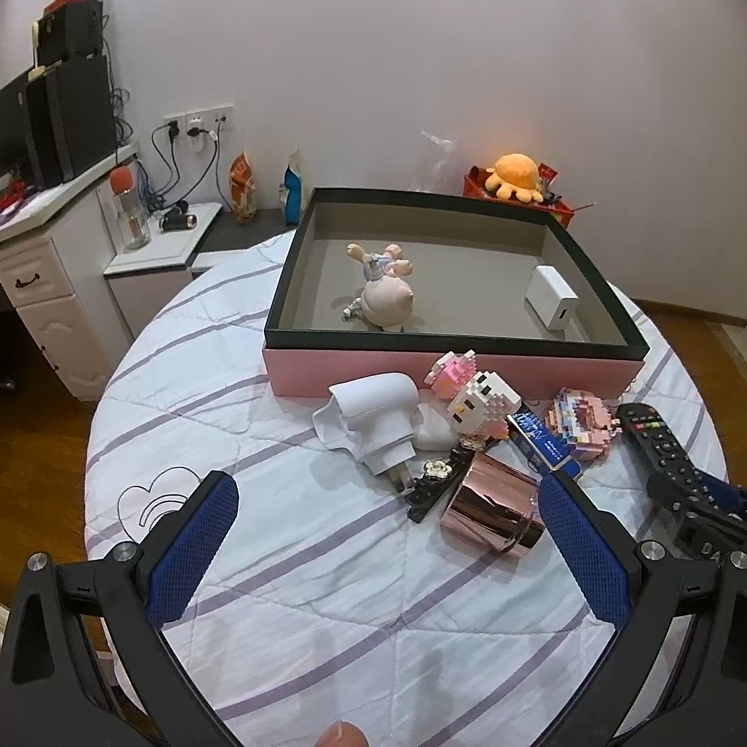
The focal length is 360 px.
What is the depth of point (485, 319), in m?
0.31
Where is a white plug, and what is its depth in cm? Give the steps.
Position in the image: (373, 420)
Edge pixels: (358, 379), (381, 473)
Span in pixels = √((381 - 358)² + (473 - 379)²) = 97 px
True span ≈ 5.6 cm
Depth = focal length · true span / span in pixels = 360 · 5.6 / 97 = 20.8 cm
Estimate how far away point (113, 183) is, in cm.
69.1
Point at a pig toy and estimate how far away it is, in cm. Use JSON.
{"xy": [385, 297], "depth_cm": 26.1}
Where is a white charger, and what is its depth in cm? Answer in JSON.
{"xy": [553, 303], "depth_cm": 29.5}
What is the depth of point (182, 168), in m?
0.95
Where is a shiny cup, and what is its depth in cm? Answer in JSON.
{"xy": [491, 512], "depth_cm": 16.7}
